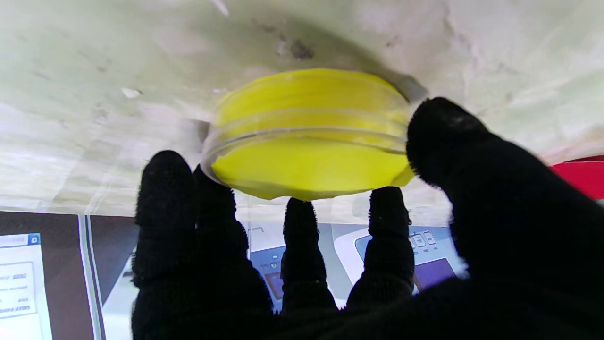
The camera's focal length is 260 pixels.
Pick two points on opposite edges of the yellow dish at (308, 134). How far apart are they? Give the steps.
Actual span: about 7.1 cm
Edges: (205, 143), (406, 126)
Apparent span = sqrt((406 - 205)^2 + (143 - 126)^2) = 202 px
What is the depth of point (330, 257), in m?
0.440
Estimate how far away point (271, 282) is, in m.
0.388
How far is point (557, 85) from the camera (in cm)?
8.9
